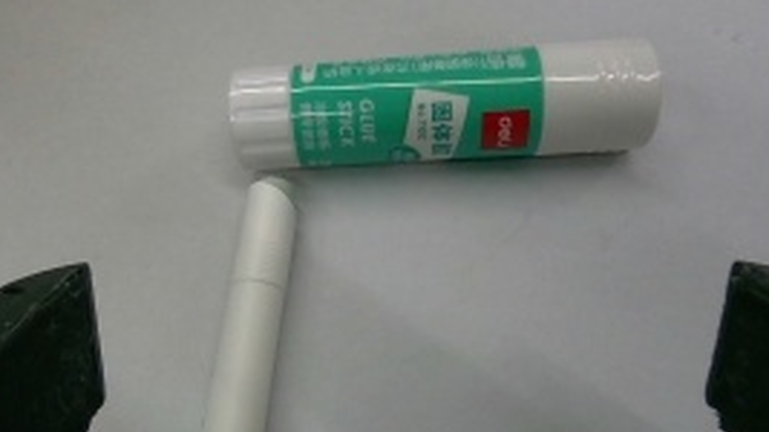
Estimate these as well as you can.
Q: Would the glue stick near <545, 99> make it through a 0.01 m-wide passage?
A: No.
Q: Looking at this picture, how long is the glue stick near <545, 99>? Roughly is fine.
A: 0.10 m.
